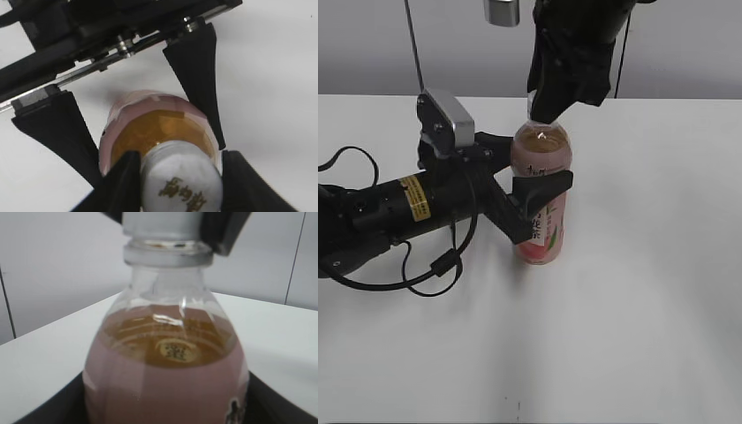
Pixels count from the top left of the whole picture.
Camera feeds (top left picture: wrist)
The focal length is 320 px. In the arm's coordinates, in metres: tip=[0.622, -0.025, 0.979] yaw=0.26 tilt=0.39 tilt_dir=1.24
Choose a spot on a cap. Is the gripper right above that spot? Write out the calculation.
Cap: at (183, 191)
Where the gripper would land: (182, 177)
Error right in the image: about -0.002 m
Error up in the image: about 0.000 m
Image right, in the arm's axes = (cos(yaw), sin(yaw)) = (cos(0.26), sin(0.26)) = (0.966, 0.257)
Image up, in the arm's axes = (-sin(yaw), cos(yaw)) = (-0.257, 0.966)
Move = error right * image right + error up * image up = -0.002 * (0.966, 0.257) + 0.000 * (-0.257, 0.966) = (-0.002, -0.001) m
New position = tip + move = (0.622, -0.025) + (-0.002, -0.001) = (0.620, -0.026) m
Length of the move = sqrt((-0.002)^2 + (-0.001)^2) = 0.002 m
Lined up (within 0.02 m)? 0.002 < 0.02, so yes
